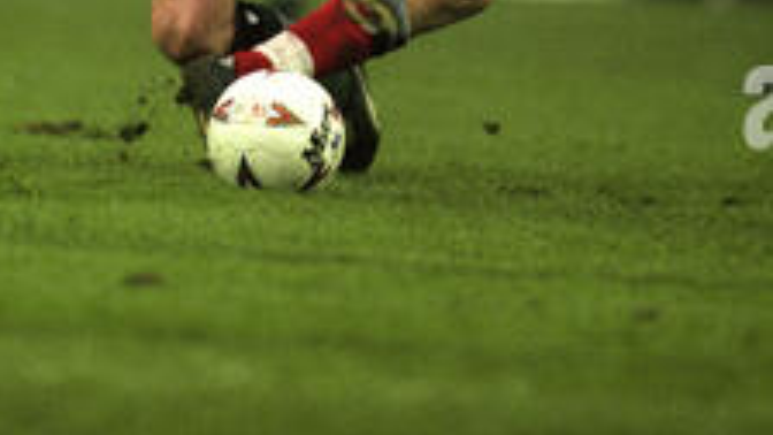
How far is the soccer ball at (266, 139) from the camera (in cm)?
1170.3
